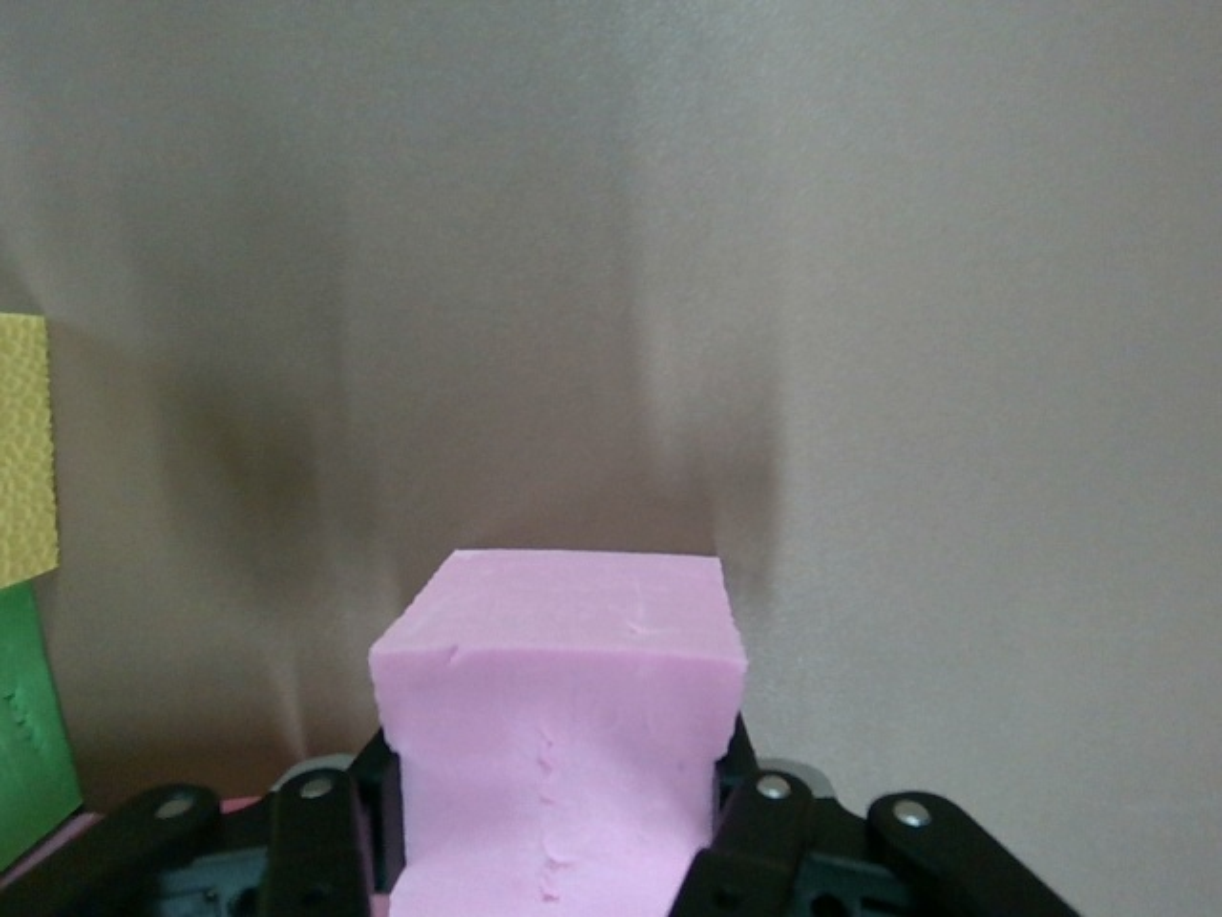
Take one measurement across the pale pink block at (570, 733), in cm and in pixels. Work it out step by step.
Real size ≈ 6.0 cm
Edge pixels: (386, 733), (730, 733)
Apparent size = 730 − 386 = 344 px
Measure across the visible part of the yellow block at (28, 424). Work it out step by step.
Real size ≈ 5.9 cm
Edge pixels: (28, 316), (28, 579)
Apparent size = 579 − 316 = 263 px
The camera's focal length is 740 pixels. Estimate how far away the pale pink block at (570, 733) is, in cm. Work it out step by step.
Depth = focal length × real size / apparent size = 740 × 6.0 / 344 = 12.9 cm
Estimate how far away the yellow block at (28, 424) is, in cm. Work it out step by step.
Depth = focal length × real size / apparent size = 740 × 5.9 / 263 = 16.6 cm
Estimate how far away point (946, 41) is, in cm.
15.8
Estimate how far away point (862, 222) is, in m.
0.163
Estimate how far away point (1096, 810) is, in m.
0.185
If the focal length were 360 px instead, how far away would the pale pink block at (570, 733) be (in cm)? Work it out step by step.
Depth = focal length × real size / apparent size = 360 × 6.0 / 344 = 6.3 cm
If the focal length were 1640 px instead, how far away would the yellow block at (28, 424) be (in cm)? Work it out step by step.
Depth = focal length × real size / apparent size = 1640 × 5.9 / 263 = 36.8 cm
